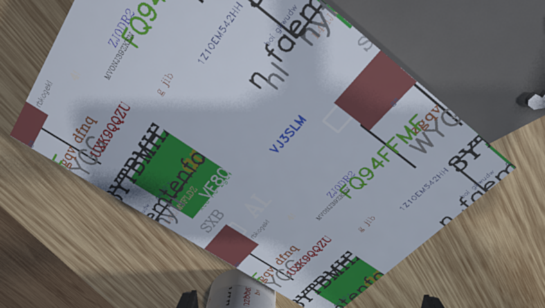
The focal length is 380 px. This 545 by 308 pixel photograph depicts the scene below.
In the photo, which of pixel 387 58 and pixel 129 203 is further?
pixel 129 203

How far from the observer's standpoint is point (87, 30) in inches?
6.04

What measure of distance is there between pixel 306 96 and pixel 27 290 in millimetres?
1441

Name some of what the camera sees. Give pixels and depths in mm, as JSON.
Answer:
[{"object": "book", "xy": [258, 136], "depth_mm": 172}]

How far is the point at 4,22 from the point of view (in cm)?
18.0

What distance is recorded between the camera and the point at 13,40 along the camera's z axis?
0.602ft

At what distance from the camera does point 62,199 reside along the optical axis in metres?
0.225

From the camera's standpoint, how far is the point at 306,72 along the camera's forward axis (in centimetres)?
15.8

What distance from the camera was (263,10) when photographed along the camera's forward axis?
14.8cm

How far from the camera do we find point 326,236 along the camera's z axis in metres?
0.197

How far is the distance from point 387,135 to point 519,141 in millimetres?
84

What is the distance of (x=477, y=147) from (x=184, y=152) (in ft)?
0.444

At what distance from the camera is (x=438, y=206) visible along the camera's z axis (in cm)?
18.6

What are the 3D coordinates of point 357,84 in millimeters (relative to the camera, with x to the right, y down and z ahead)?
(36, -30, 160)

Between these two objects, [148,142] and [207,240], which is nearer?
[148,142]

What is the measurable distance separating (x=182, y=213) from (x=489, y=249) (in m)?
0.186

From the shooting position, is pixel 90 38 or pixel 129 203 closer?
pixel 90 38

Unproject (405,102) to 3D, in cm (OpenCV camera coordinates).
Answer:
(5.8, -2.2, 16.3)
